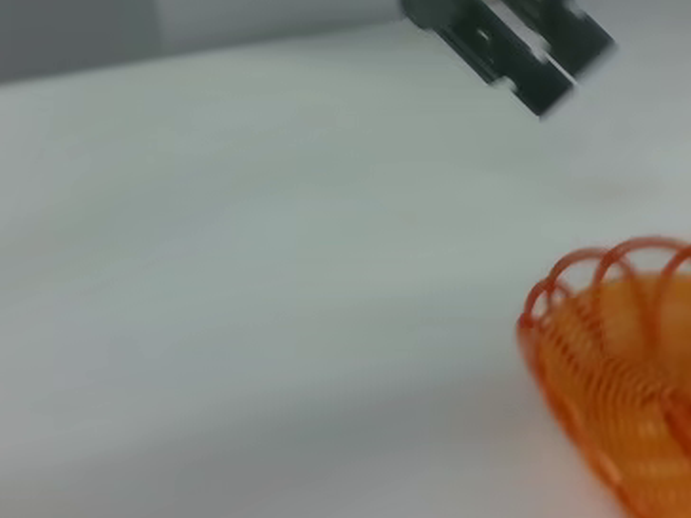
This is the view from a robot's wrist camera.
Give me the depth of the spot at column 314, row 232. In cm, please. No need to be exact. Digits only.
Answer: 60
What's the camera depth reading for the spot at column 412, row 454, in cm? No need to be exact. Digits only.
Answer: 44
depth from camera for the spot at column 54, row 73
In cm, please. No need to be exact. Digits only.
Answer: 118
Tell me how far into the scene the spot at column 207, row 279 sits, measured from the camera. In cm, please. No need to be exact. Digits only.
Answer: 56
How far away does the spot at column 574, row 126 sit from the point where this was shot, in cm? No need to be exact. Digits only.
Answer: 68
